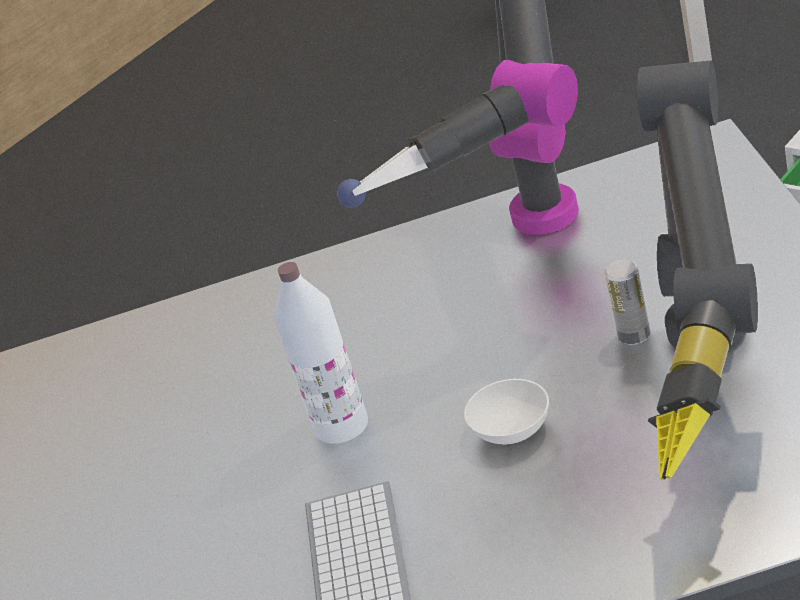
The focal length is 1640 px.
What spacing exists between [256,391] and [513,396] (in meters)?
0.46

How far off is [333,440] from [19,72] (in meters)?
3.35

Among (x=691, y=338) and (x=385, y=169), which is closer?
(x=691, y=338)

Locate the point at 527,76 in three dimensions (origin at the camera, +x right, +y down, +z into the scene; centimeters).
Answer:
(19.0, -33.4, 244.3)

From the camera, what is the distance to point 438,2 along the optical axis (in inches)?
223.13

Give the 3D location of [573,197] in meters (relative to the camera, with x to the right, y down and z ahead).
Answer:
(0.306, -0.181, 2.885)

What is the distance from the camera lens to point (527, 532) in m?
2.30

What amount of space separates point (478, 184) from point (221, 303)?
6.012ft

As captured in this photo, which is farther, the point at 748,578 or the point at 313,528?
the point at 313,528

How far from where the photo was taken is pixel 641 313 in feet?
8.34

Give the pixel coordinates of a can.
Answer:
[627, 302]

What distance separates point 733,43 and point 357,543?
3.04 meters

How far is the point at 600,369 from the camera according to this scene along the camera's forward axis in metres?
2.54

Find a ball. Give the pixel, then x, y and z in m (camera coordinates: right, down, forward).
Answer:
(348,193), at (-0.076, -0.158, 2.424)

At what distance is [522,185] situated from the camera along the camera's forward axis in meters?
2.86

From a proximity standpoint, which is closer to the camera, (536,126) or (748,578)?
(748,578)

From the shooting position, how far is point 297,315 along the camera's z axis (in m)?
2.42

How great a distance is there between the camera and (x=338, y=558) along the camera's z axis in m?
2.32

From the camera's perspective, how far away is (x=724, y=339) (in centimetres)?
221.1
